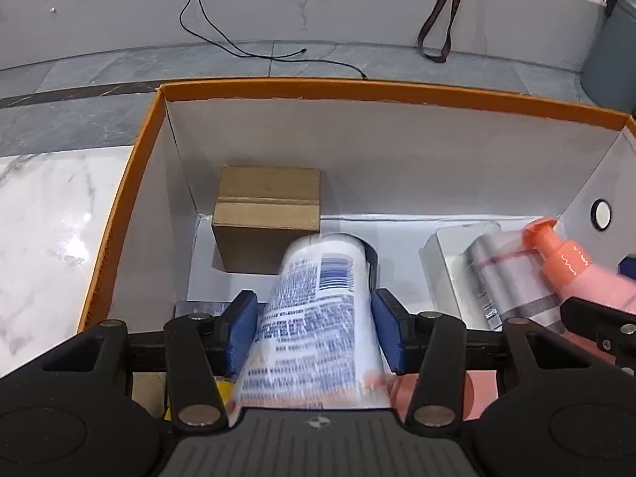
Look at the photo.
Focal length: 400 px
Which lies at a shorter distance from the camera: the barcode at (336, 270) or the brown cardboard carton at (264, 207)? barcode
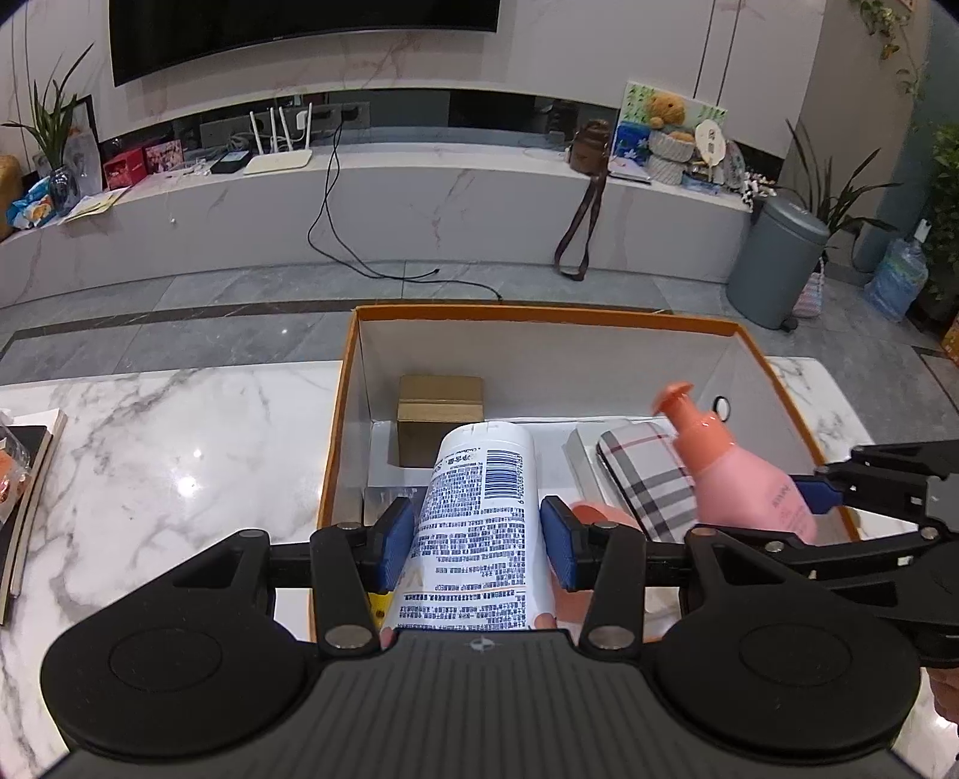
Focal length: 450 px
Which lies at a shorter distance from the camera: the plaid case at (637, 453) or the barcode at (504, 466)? barcode
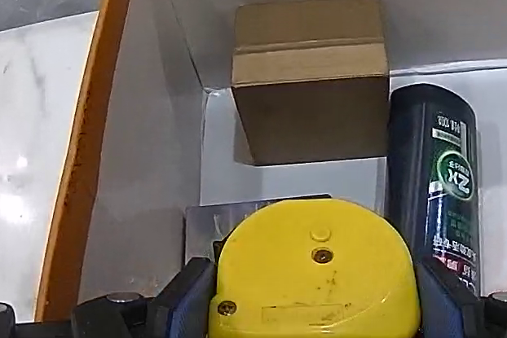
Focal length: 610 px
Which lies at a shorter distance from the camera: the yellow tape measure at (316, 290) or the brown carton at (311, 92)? yellow tape measure
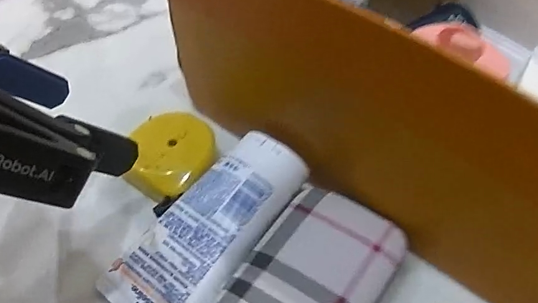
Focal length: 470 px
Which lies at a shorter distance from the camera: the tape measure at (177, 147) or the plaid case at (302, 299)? plaid case
